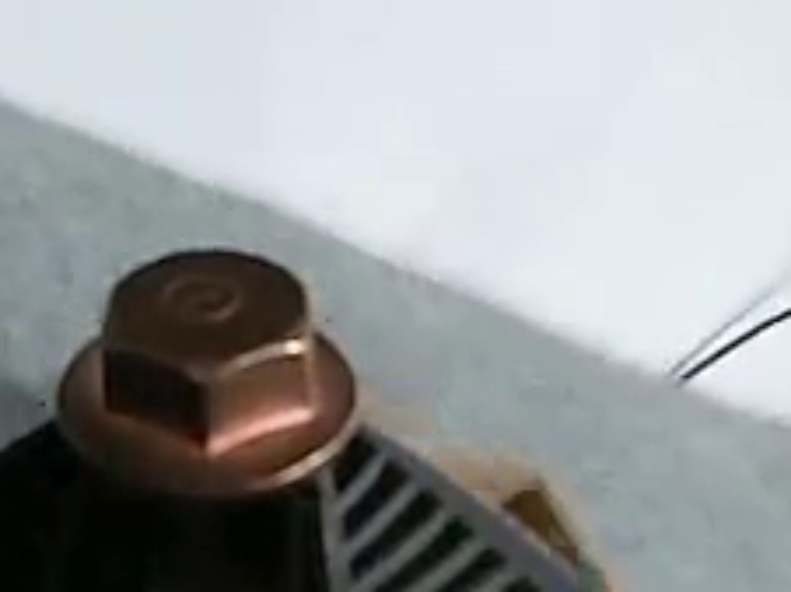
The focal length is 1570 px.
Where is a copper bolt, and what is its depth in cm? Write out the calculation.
Location: (208, 387)
Edges: (68, 374), (351, 374)
Size in the image = 351 - 68 = 283 px
Actual size: about 2.2 cm
Distance from the camera = focal length * actual size / size in the image = 1570 * 2.2 / 283 = 12.2 cm
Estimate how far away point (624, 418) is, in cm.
69.1
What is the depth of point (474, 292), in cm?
69.4
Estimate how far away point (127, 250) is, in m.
0.524
